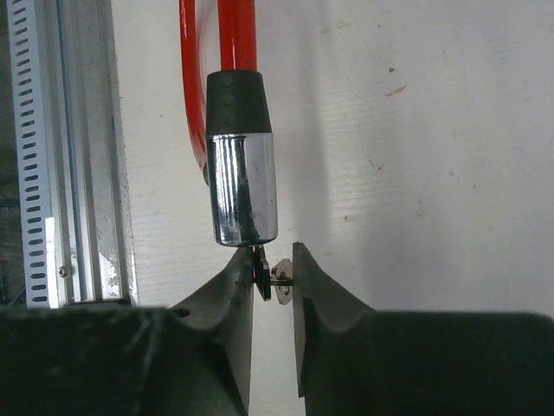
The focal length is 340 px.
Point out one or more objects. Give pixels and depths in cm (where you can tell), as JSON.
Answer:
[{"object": "chrome barrel", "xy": [245, 186], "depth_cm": 11.6}, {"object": "key", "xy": [275, 278]}]

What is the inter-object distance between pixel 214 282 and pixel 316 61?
215mm

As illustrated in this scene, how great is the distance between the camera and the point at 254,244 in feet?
0.41

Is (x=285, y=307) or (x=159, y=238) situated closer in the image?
(x=285, y=307)

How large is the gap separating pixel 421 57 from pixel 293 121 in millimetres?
102

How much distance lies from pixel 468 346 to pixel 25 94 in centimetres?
42.8

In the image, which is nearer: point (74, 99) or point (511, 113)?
point (511, 113)

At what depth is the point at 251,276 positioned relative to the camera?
0.10 meters

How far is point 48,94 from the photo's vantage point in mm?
328

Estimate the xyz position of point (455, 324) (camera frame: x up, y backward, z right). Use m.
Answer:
(-0.012, -0.034, 0.018)

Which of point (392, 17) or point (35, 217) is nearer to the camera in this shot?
point (392, 17)

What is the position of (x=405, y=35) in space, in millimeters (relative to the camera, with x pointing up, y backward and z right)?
(127, -242, 92)

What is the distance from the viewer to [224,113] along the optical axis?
0.370 feet

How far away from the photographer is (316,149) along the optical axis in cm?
25.6

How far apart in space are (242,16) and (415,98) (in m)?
0.17

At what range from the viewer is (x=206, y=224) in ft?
0.91

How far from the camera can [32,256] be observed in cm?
32.5

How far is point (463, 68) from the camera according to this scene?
232 millimetres
